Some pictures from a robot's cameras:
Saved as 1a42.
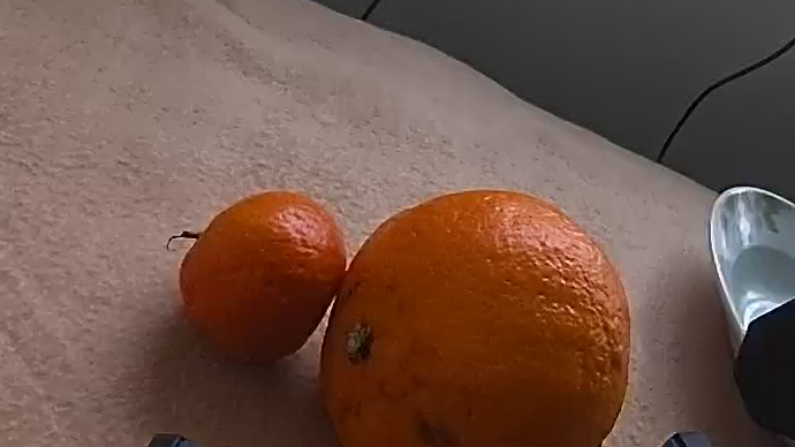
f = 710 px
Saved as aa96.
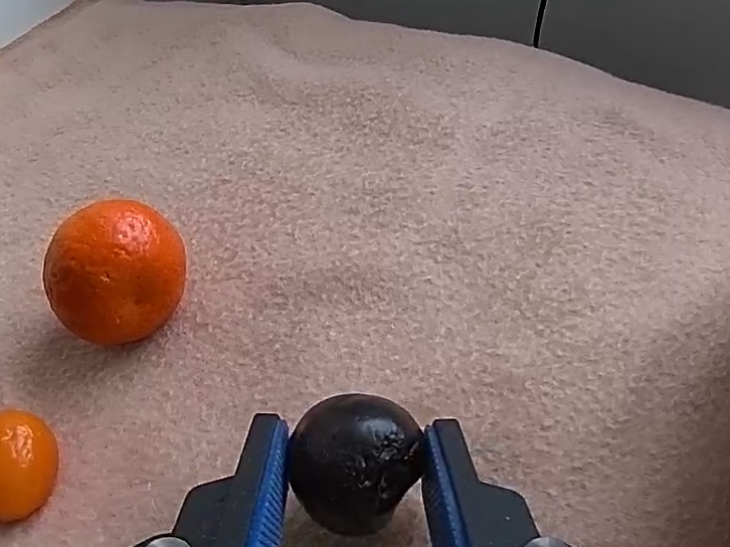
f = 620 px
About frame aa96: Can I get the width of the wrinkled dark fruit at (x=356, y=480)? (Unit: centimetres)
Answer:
2.5
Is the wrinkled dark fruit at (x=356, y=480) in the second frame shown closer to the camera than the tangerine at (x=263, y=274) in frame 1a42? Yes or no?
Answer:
Yes.
